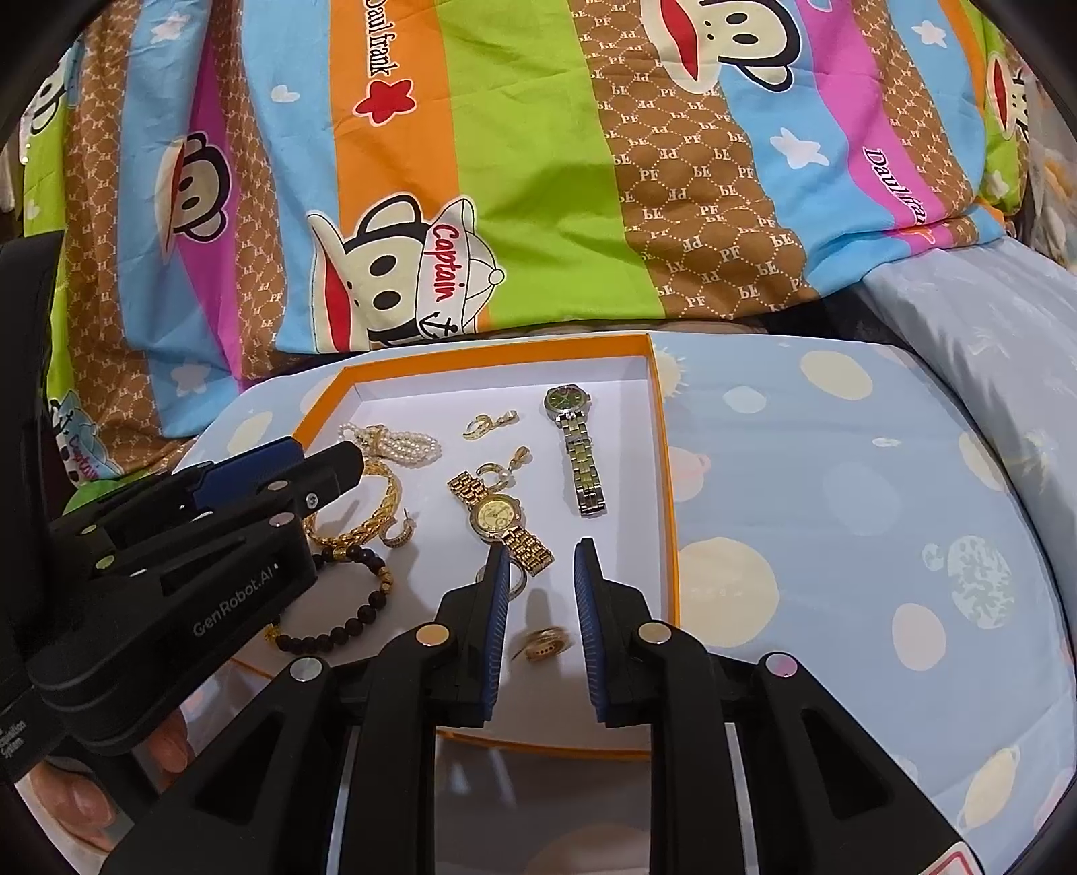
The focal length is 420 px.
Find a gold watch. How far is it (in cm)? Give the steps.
Pixel: (495, 511)
Endpoints: (479, 536), (521, 508)
Size in the image = √((521 - 479)² + (536 - 508)²) = 50 px
Actual size ≈ 2.2 cm
Distance = focal length × actual size / size in the image = 420 × 2.2 / 50 = 18.5 cm
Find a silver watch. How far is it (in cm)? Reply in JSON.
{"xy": [566, 405], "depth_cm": 22.6}
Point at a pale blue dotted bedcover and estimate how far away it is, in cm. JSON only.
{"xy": [850, 527], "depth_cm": 14.3}
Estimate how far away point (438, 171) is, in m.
0.336
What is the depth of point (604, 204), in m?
0.334
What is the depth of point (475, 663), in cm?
7.4
